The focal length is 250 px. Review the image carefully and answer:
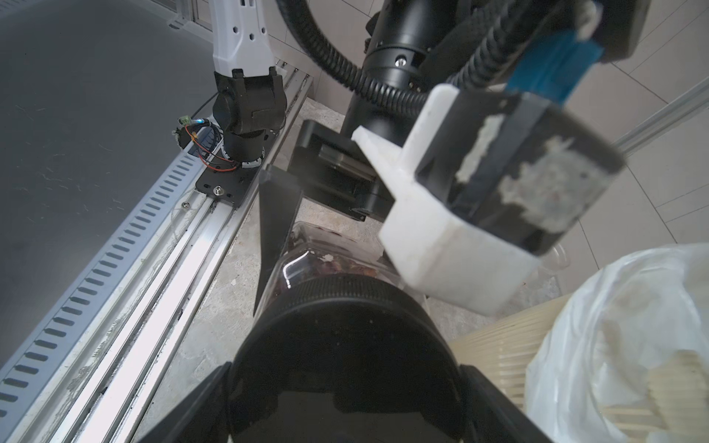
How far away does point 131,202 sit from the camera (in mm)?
348

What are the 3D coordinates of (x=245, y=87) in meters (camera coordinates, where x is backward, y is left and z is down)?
(-0.314, 0.125, -0.174)

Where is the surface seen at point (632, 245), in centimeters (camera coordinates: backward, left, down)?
(-51.1, -59.5, 1.9)

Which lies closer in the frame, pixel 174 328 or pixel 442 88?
pixel 442 88

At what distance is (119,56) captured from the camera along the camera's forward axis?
0.460m

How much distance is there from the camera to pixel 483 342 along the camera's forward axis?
231 millimetres

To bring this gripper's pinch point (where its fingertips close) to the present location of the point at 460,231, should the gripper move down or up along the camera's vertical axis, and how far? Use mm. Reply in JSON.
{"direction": "up", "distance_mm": 51}

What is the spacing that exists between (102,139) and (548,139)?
534 millimetres

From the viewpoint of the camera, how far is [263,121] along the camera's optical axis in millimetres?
350

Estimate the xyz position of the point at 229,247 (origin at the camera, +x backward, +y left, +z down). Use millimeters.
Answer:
(-374, 172, 18)

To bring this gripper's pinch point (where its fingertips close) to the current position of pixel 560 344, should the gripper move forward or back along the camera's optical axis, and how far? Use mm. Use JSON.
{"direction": "forward", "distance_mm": 52}

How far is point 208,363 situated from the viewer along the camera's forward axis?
296mm

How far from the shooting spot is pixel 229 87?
316mm

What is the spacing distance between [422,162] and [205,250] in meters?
0.365

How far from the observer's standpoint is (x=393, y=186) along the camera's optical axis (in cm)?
7.2

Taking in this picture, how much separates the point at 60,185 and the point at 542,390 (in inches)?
21.33

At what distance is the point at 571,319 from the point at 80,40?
2.546 feet

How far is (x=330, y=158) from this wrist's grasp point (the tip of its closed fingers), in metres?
0.098

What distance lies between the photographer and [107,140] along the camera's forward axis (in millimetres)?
378

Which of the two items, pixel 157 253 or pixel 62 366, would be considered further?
pixel 157 253

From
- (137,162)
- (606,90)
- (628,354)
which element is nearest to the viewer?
(628,354)

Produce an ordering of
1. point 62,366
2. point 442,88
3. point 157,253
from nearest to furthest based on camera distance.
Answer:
1. point 442,88
2. point 62,366
3. point 157,253

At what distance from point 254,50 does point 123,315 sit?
1.071 feet

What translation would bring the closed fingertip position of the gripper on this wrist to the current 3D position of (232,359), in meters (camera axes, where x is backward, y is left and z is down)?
(-0.211, 0.138, 0.092)

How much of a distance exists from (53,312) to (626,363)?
47.2 cm

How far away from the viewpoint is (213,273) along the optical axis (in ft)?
1.131
